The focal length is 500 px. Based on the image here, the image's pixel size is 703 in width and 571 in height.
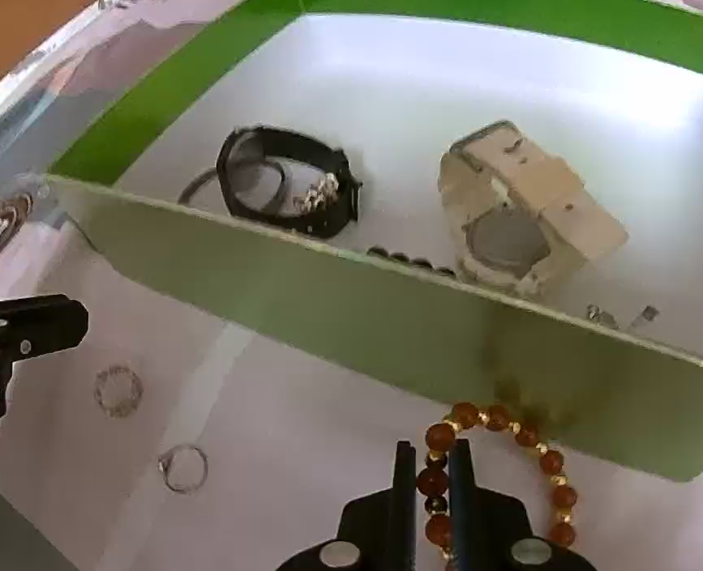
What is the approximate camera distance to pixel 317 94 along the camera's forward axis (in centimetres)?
29.0

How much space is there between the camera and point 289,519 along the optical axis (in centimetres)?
14.8

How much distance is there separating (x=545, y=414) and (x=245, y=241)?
0.096m

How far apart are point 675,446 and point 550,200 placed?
7.8 centimetres

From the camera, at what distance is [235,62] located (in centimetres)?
26.1

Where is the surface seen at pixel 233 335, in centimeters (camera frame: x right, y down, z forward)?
(-4.8, 1.9, 19.6)

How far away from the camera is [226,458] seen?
0.165m

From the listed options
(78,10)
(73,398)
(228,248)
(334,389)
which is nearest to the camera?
(228,248)

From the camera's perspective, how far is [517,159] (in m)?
0.144

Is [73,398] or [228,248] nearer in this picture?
[228,248]

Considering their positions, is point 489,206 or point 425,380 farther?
point 489,206

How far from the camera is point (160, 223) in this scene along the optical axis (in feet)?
0.502

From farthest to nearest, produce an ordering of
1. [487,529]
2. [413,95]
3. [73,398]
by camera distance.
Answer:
[413,95], [73,398], [487,529]

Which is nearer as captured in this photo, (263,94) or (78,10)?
(263,94)

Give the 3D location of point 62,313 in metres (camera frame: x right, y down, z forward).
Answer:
(-0.103, 0.007, 0.155)

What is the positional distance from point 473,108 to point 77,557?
0.281 m

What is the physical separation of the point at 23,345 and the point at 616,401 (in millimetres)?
175

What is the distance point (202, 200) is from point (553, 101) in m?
0.193

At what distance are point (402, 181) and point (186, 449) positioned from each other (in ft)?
0.486

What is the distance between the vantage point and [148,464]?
17.0 cm

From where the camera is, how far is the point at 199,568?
0.143 meters

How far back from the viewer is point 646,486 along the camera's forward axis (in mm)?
127

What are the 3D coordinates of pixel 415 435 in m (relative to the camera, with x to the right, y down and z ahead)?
(0.020, 0.049, 0.156)
